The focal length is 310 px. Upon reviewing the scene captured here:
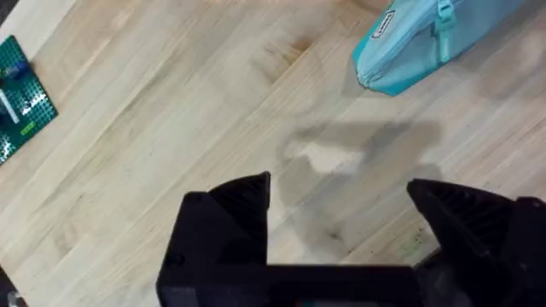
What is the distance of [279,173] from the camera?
1.371 feet

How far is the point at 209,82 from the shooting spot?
43.7 cm

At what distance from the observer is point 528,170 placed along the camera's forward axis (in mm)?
348

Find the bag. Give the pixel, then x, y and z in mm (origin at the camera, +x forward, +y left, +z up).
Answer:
[427, 43], at (320, -162, 117)

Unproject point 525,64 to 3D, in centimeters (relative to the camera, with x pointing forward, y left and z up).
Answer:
(34.5, -28.3, 10.3)

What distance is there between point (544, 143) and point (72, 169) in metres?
0.642

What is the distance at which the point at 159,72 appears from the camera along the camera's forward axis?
45.5cm

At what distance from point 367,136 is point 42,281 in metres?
0.575

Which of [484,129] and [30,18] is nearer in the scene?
[484,129]

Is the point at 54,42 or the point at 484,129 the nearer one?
the point at 484,129

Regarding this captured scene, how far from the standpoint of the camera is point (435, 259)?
0.364 metres

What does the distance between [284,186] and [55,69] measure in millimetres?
416

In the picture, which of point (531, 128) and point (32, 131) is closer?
point (531, 128)

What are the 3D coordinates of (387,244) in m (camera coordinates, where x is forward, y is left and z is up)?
(0.388, -0.147, -0.109)

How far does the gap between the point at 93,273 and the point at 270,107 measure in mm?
390

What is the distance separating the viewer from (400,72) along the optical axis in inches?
13.42

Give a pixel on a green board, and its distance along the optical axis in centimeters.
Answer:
[19,97], 51.6 centimeters

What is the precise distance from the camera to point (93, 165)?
0.489m

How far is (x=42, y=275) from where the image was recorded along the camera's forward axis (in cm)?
52.4
